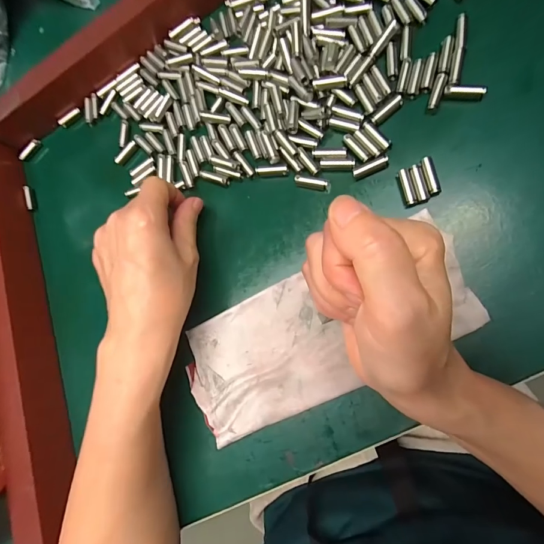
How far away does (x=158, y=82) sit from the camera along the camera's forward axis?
298mm

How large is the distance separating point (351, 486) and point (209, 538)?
0.879ft

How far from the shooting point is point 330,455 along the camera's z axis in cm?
22.2

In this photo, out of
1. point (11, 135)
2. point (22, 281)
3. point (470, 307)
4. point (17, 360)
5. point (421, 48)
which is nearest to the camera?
point (470, 307)

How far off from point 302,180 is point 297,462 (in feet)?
0.645

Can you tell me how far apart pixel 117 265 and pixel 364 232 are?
0.521 ft

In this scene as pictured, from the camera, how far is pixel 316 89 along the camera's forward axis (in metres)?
0.249

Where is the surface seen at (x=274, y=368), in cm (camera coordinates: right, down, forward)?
(0.2, 6.8, 23.6)

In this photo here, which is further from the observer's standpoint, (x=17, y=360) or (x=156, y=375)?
(x=17, y=360)

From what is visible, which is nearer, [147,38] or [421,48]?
[421,48]

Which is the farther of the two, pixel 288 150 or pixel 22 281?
pixel 22 281

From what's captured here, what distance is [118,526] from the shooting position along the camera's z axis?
0.630 ft

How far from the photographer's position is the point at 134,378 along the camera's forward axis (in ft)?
0.657

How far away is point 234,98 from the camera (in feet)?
0.885

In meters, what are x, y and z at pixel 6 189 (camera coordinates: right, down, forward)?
(-0.244, -0.076, 0.311)

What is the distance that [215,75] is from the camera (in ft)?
0.917

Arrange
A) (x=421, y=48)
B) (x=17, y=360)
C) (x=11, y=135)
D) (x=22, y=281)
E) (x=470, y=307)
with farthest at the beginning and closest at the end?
(x=11, y=135) → (x=22, y=281) → (x=17, y=360) → (x=421, y=48) → (x=470, y=307)

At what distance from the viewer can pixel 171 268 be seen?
0.216 metres

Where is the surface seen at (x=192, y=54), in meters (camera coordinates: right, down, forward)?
(-0.068, -0.185, 0.287)

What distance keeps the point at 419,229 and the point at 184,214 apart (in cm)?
16.9

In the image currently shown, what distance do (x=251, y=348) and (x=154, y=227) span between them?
0.107 metres

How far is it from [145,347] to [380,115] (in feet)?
0.723

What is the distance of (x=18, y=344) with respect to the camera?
265 millimetres
